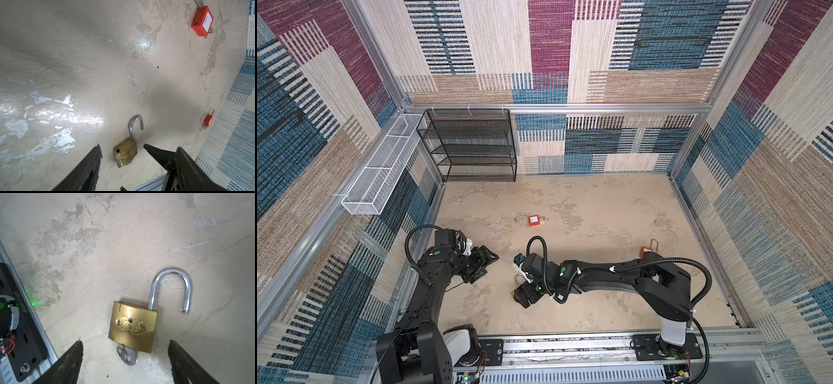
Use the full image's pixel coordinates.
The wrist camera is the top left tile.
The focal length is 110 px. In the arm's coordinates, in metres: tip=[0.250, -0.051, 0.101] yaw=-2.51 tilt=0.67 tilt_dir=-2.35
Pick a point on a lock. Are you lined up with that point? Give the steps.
Lock: at (125, 152)
Spot straight below the gripper: (99, 109)
Offset right in the image ≈ 0.035 m
Offset up in the image ≈ -0.095 m
Image right, in the arm's axes = (cos(yaw), sin(yaw)) = (cos(-2.51), sin(-2.51)) = (-0.807, -0.590)
Image up, in the arm's axes = (-sin(yaw), cos(yaw)) = (0.590, -0.807)
Move = offset right * image right + offset up * image up = 0.035 * (-0.807, -0.590) + (-0.095) * (0.590, -0.807) = (-0.084, 0.056) m
New position = tip + move = (0.250, -0.051) + (-0.084, 0.056) = (0.166, 0.005) m
Distance to move = sqrt((-0.084)^2 + 0.056^2) = 0.101 m
Lined up (within 0.02 m)? 0.101 >= 0.02, so no
